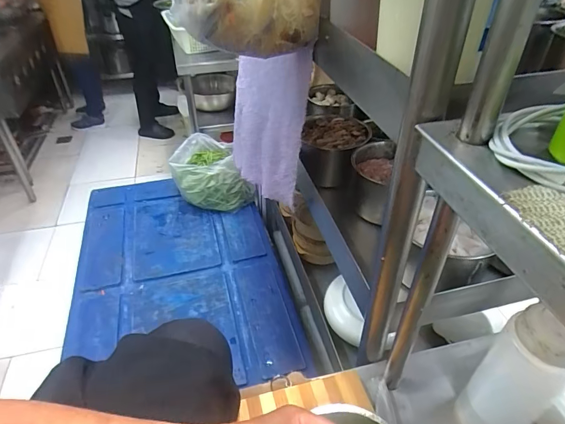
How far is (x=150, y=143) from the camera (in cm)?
270.5

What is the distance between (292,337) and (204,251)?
0.40 m

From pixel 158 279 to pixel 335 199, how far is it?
56.5 cm

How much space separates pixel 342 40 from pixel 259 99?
0.880 feet

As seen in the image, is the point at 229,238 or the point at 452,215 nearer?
the point at 452,215

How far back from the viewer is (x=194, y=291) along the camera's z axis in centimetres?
104.5

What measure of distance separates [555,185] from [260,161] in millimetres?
638

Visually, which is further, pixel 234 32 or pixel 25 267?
pixel 25 267

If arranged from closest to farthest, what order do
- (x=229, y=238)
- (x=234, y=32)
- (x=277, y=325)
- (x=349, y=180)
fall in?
(x=234, y=32) → (x=349, y=180) → (x=277, y=325) → (x=229, y=238)

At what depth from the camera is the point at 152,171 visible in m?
2.47

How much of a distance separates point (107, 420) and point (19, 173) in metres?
2.28

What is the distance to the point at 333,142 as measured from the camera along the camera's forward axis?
874 millimetres

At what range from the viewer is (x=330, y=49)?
1.957 ft

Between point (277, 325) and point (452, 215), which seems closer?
point (452, 215)

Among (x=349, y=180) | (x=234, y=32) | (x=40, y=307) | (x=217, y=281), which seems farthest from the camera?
(x=40, y=307)

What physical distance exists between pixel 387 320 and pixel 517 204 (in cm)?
34.2

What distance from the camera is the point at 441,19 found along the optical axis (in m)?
0.30

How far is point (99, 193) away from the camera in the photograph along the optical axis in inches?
56.31

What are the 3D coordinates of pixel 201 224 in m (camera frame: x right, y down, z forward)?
(-0.268, 0.041, 1.263)

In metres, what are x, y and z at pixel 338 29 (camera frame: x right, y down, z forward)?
(0.082, -0.266, 0.554)

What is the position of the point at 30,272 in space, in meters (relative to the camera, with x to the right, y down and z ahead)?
(-1.239, 0.296, 1.861)

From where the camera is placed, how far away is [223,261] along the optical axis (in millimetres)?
1158

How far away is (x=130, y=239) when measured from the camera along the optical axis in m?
1.23
